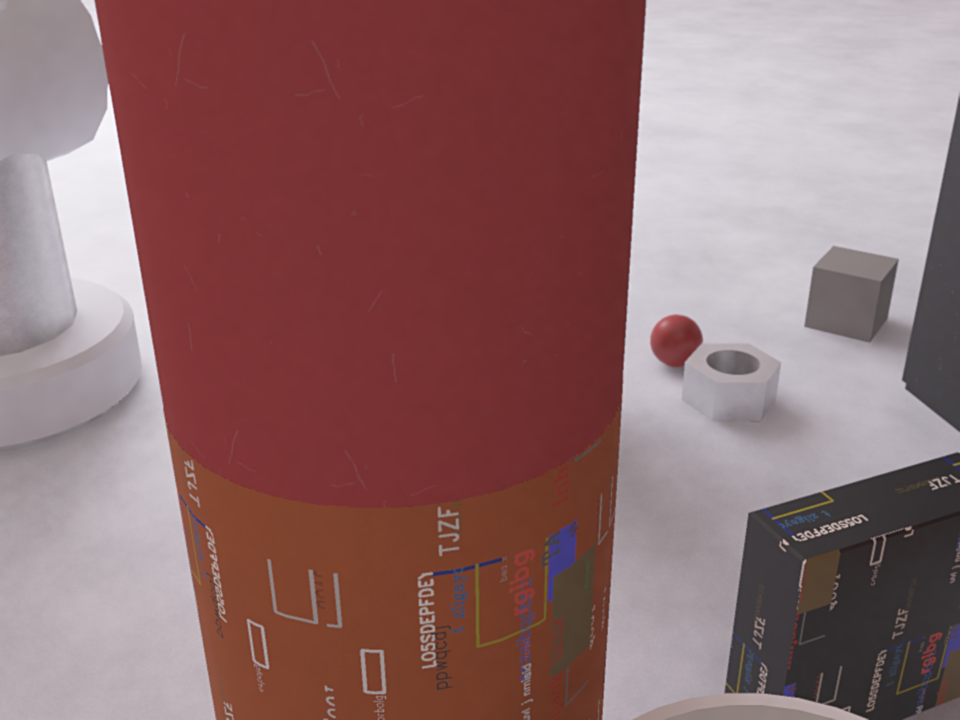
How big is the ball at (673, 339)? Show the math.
Physical span ≈ 2.6 cm
Edges: (658, 359), (690, 318)
Apparent span = √((690 − 658)² + (359 − 318)²) = 52 px
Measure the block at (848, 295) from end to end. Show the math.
Physical span ≈ 4.6 cm
Edges: (841, 335), (858, 251)
Apparent span = √((858 − 841)² + (335 − 251)²) = 86 px
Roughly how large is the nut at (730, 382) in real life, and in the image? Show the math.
Physical span ≈ 4.3 cm
Edges: (683, 382), (778, 382)
Apparent span = 778 − 683 = 95 px
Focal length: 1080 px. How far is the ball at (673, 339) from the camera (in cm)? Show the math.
Distance = focal length × physical span / apparent span = 1080 × 2.6 / 52 = 54.0 cm
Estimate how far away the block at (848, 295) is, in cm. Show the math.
Distance = focal length × physical span / apparent span = 1080 × 4.6 / 86 = 57.8 cm
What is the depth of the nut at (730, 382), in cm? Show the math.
Distance = focal length × physical span / apparent span = 1080 × 4.3 / 95 = 48.9 cm
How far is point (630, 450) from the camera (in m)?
0.470
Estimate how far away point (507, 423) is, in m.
0.170
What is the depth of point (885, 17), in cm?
133.8
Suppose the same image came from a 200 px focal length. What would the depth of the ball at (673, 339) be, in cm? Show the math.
Distance = focal length × physical span / apparent span = 200 × 2.6 / 52 = 10.0 cm
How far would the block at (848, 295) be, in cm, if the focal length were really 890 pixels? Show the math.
Distance = focal length × physical span / apparent span = 890 × 4.6 / 86 = 47.6 cm
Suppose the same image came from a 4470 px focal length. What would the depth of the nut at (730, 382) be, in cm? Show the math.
Distance = focal length × physical span / apparent span = 4470 × 4.3 / 95 = 202.3 cm
